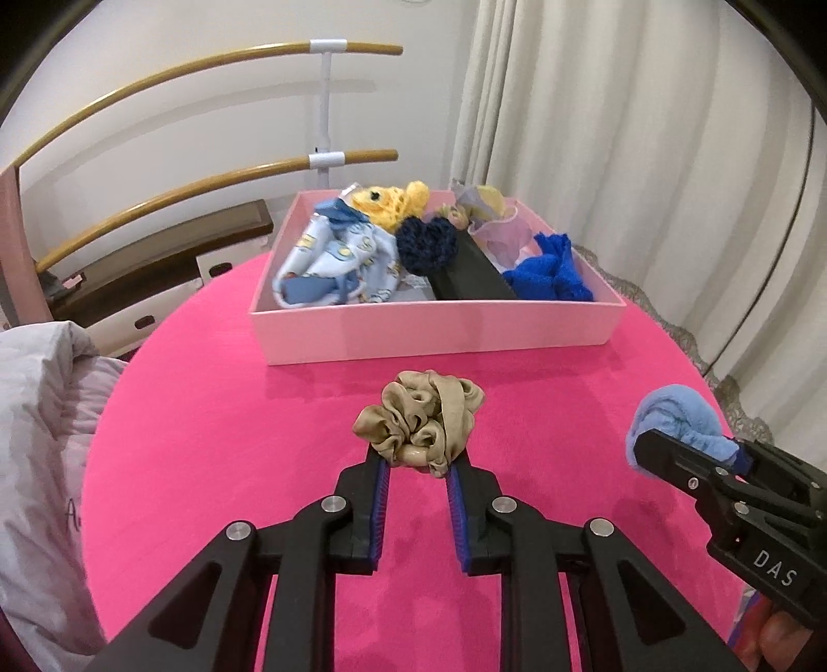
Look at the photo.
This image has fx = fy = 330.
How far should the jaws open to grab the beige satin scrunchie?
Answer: 1.2 inches
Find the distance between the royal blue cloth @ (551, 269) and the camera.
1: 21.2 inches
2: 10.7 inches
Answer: 2
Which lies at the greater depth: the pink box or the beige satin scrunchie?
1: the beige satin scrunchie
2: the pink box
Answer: 2
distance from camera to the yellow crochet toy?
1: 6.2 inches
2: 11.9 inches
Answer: 2
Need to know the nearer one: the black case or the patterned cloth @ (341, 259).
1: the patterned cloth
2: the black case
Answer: 1
